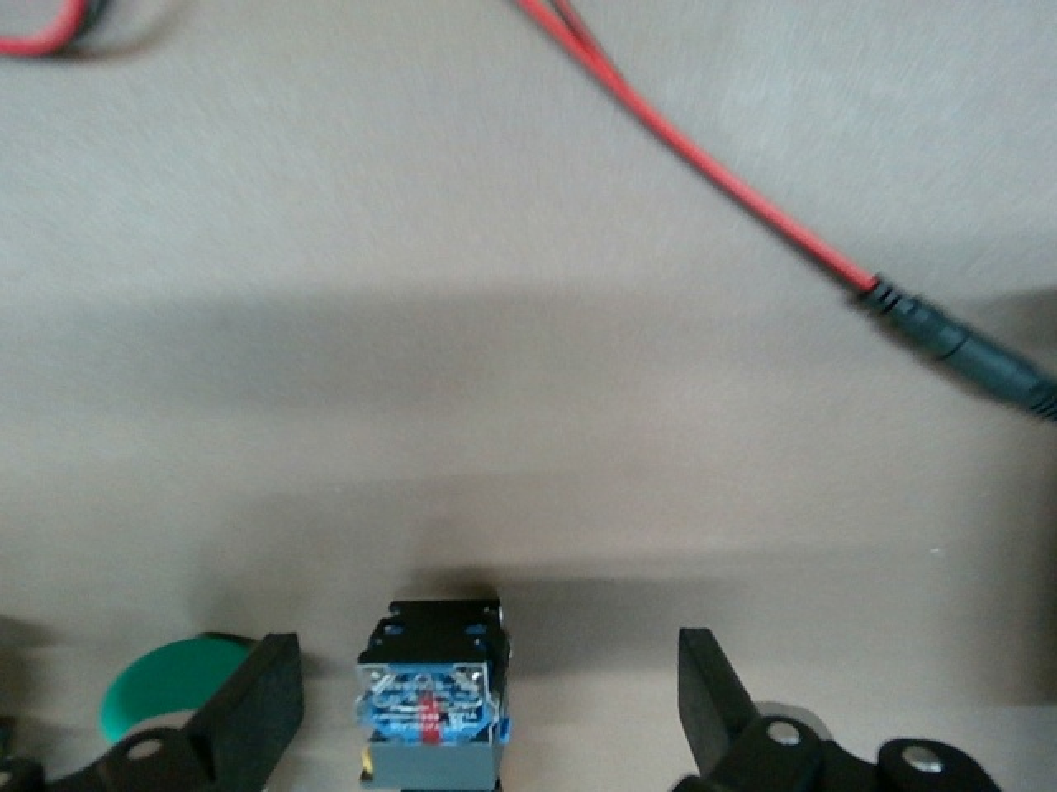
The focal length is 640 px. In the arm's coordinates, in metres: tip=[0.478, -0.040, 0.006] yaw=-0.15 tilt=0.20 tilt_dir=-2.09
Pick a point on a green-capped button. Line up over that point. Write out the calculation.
Green-capped button: at (164, 698)
Spot straight below the gripper: (493, 644)
Error right in the image ≈ -0.088 m
Error up in the image ≈ -0.015 m
Image right, in the arm's axes = (cos(yaw), sin(yaw)) = (cos(-0.15), sin(-0.15)) = (0.989, -0.149)
Image up, in the arm's axes = (-sin(yaw), cos(yaw)) = (0.149, 0.989)
Move = error right · image right + error up · image up = -0.088 · (0.989, -0.149) + (-0.015) · (0.149, 0.989) = (-0.089, -0.002) m
Goal = tip + move = (0.478, -0.040) + (-0.089, -0.002) = (0.389, -0.042) m
Length of the move = √((-0.089)² + (-0.002)²) = 0.089 m
Lined up already (within 0.02 m)? 0.089 ≥ 0.02, so no
